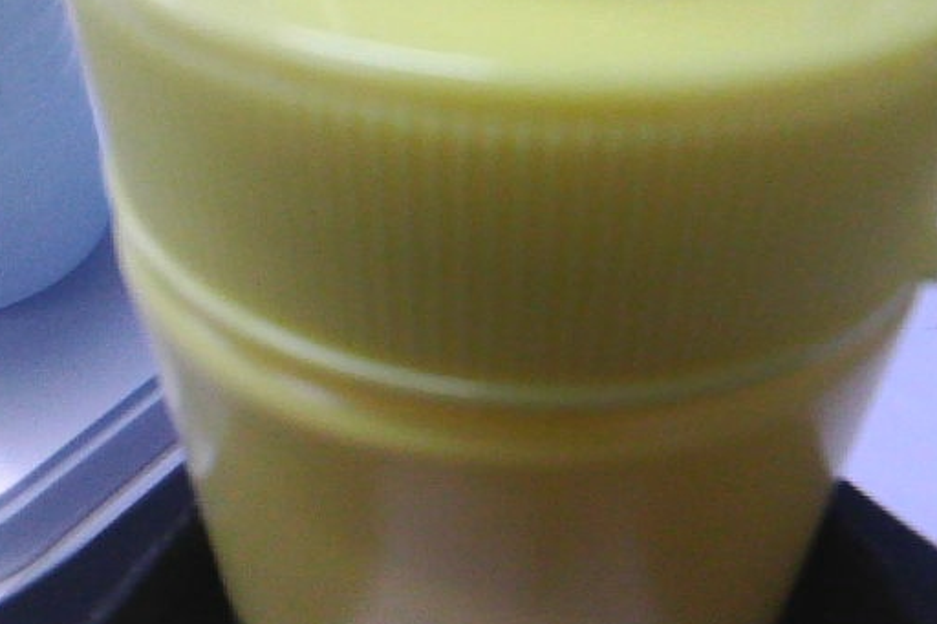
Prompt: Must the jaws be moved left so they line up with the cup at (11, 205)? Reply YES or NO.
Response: YES

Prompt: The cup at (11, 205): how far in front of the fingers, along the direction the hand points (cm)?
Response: About 8.2 cm, forward only.

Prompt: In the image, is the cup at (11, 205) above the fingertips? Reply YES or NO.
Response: YES.

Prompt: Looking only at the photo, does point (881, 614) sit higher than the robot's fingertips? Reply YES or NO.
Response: NO.

